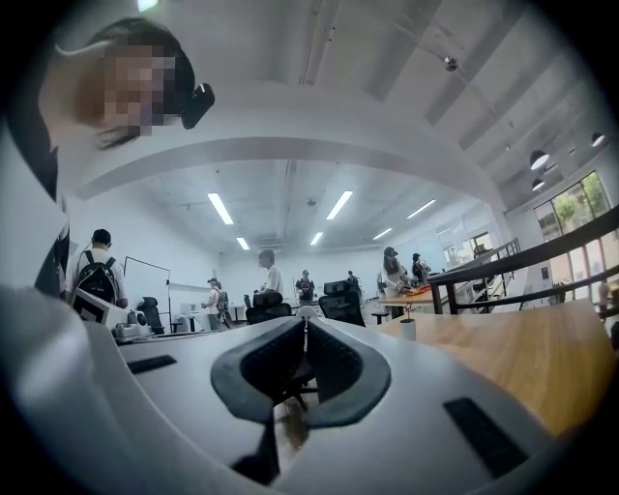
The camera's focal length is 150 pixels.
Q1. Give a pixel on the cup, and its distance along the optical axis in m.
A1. column 406, row 330, 0.55 m

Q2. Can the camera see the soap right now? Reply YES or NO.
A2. NO

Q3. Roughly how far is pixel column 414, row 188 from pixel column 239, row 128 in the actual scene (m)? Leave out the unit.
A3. 5.70

